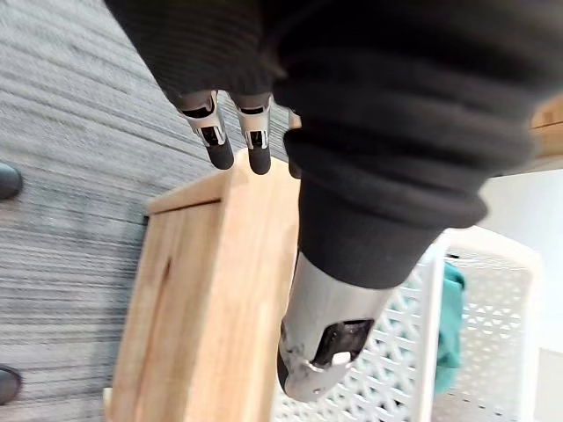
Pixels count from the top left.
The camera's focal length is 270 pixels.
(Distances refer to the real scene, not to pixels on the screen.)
The distance from pixel x=356, y=125 to pixel x=119, y=216 is twenty-three inches.
The range from the camera to pixel x=285, y=352 is four inches.
The picture puts pixel x=407, y=266 at a depth of three inches.
The distance of pixel x=33, y=171 from pixel x=407, y=266 is about twenty-four inches.
Relative to the camera, pixel x=332, y=280 sits at a depth of three inches.
Looking through the camera, pixel x=33, y=171 is about eighteen inches away.
Along the optical axis, pixel x=48, y=365 is offset behind pixel x=356, y=125 by sixteen inches.
